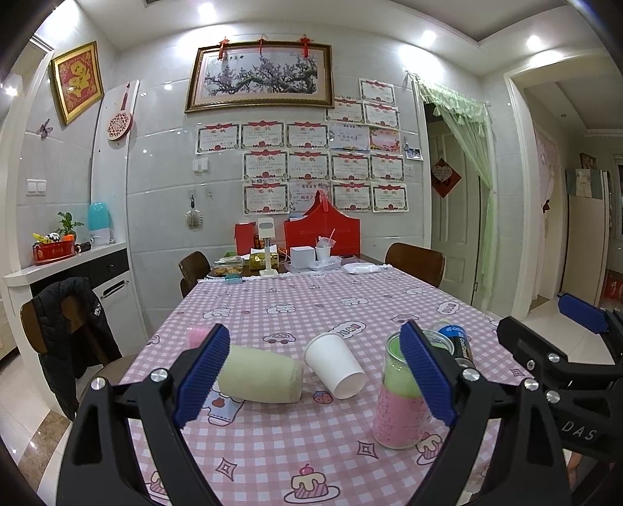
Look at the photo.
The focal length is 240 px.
Find a doorway. Give the pixel, then the depth in meters.
(460,217), 2.10 m
Where in the image can you see a pink checked tablecloth?
(295,311)
Find a pale green cup. Give the pixel, then the depth in meters.
(259,374), 0.28 m
Give a pixel on a pink cup, and its distance along the optical axis in meters.
(196,335), 0.38 m
Could you check which is nearer to the camera, pixel (170,260) or pixel (204,272)? Tell me briefly.
It's pixel (204,272).
